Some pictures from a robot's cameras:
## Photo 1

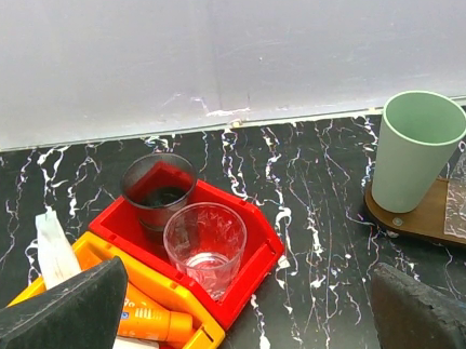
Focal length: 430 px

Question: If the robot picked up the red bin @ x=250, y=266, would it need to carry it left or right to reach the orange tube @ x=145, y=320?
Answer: left

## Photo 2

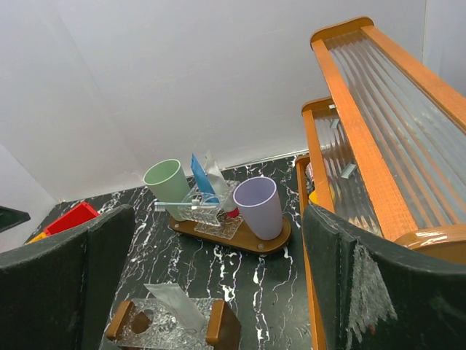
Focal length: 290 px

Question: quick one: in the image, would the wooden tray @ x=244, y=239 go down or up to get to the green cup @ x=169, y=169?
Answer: up

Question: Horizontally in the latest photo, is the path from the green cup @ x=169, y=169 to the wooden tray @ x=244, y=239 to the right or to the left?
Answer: right

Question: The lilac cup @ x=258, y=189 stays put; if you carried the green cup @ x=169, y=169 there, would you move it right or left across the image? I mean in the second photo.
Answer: right

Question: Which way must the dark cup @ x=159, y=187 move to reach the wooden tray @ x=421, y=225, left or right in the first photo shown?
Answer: right

